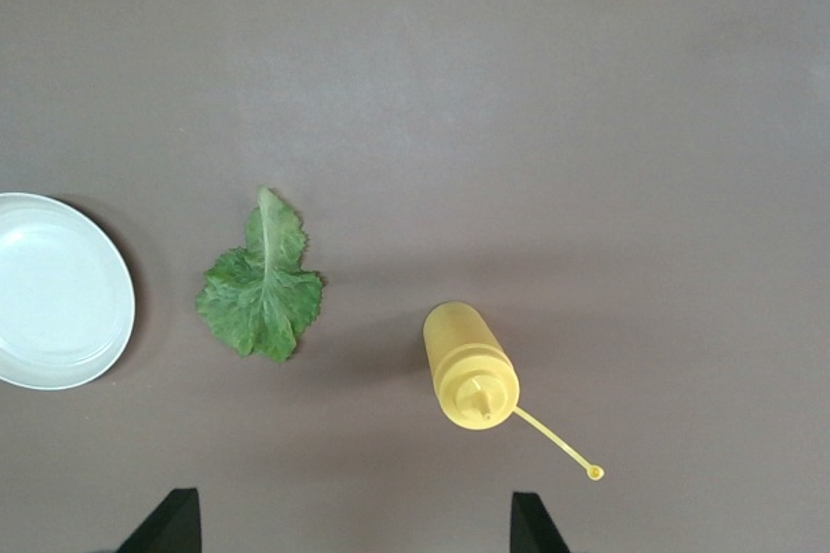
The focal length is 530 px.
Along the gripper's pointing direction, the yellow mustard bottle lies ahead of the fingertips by 22.9 centimeters.
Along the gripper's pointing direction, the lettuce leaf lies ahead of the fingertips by 37.1 centimeters.
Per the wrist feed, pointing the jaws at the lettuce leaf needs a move up.
